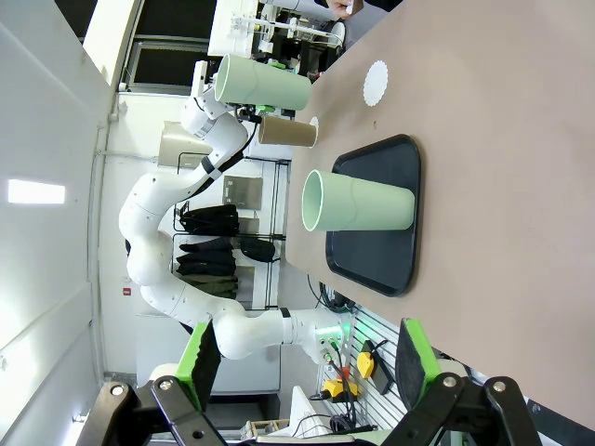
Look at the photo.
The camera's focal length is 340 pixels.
What's the z-distance of the spot at pixel x=91, y=121 from the camera in m?
3.14 m
In this picture, how far from the camera is the spot at pixel x=127, y=176 in m?
3.84 m
0.1 m — is the spot at pixel x=573, y=197 closer than that to the camera? (Y/N)
N
what depth is the spot at pixel x=27, y=283 at
Measure in m.
2.00 m
How far is the spot at pixel x=87, y=331 from me, looking through this camera in m?
3.40 m
what depth is the spot at pixel x=53, y=137 at
Measure in m.
2.31 m
Any idea how far the spot at pixel x=27, y=283 is from the spot at pixel x=362, y=120 in m?
2.68 m
